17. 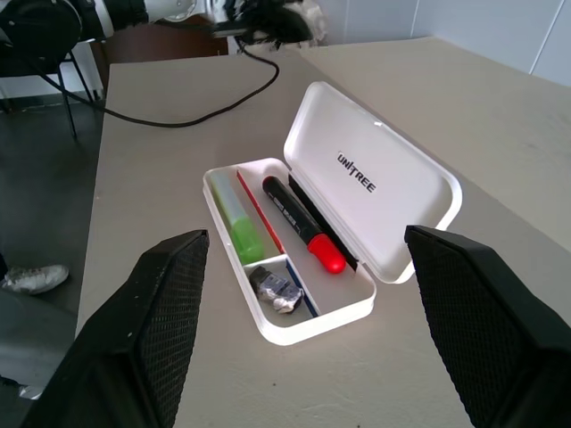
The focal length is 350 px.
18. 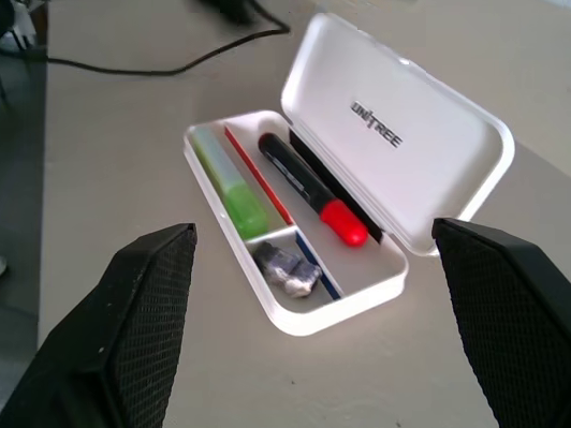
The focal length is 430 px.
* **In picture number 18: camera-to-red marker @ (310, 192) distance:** 29.9 cm
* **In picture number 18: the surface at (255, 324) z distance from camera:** 23.9 cm
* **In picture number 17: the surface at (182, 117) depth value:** 49.0 cm
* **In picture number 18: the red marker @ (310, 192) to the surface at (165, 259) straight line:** 22.2 cm
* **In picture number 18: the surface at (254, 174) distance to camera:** 32.4 cm
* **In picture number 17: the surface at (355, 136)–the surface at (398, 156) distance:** 5.1 cm
